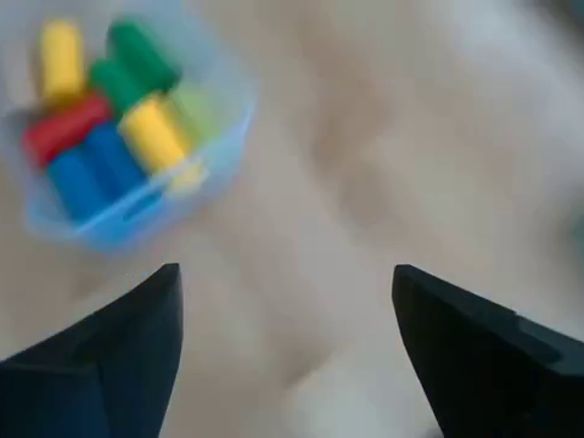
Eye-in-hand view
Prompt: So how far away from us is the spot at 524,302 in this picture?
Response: 28.9 cm

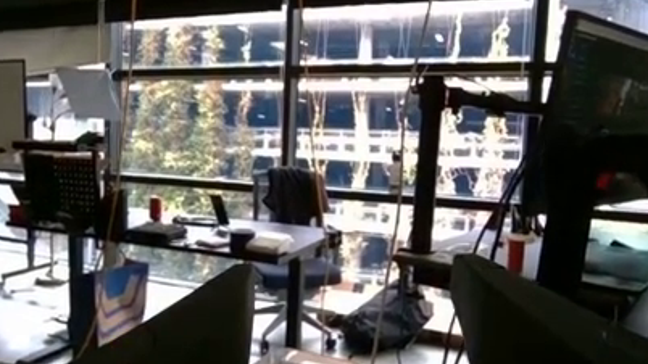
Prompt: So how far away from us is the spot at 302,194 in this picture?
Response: 330.7 cm

